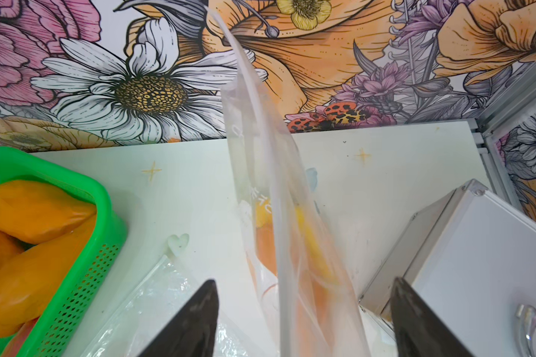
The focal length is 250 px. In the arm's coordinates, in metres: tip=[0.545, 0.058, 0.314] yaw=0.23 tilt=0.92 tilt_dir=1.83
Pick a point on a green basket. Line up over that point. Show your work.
Green basket: at (61, 316)
Going straight down, the gripper lands at: (314, 280)
Offset right in the picture: about -0.304 m
Offset up in the picture: about -0.038 m
Picture right, in the arm's axes = (cos(yaw), sin(yaw)) = (cos(0.23), sin(0.23)) = (0.974, 0.228)
Picture up, in the arm's axes = (-sin(yaw), cos(yaw)) = (-0.228, 0.974)
Move = offset right * picture right + offset up * picture up = -0.304 * (0.974, 0.228) + (-0.038) * (-0.228, 0.974) = (-0.287, -0.106) m
Target = tip + move = (0.545, 0.058) + (-0.287, -0.106) = (0.258, -0.048) m
Distance to move = sqrt((-0.287)^2 + (-0.106)^2) = 0.306 m
Lined up to begin with (within 0.02 m)? 0.306 >= 0.02, so no
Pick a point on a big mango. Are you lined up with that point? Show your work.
Big mango: at (14, 299)
Going straight down, the gripper lands at: (314, 280)
Offset right in the picture: about -0.354 m
Offset up in the picture: about -0.020 m
Picture right, in the arm's axes = (cos(yaw), sin(yaw)) = (cos(0.23), sin(0.23)) = (0.974, 0.228)
Picture up, in the arm's axes = (-sin(yaw), cos(yaw)) = (-0.228, 0.974)
Move = offset right * picture right + offset up * picture up = -0.354 * (0.974, 0.228) + (-0.020) * (-0.228, 0.974) = (-0.340, -0.100) m
Target = tip + move = (0.545, 0.058) + (-0.340, -0.100) = (0.205, -0.042) m
Distance to move = sqrt((-0.340)^2 + (-0.100)^2) = 0.354 m
Lined up (within 0.02 m)? 0.354 >= 0.02, so no
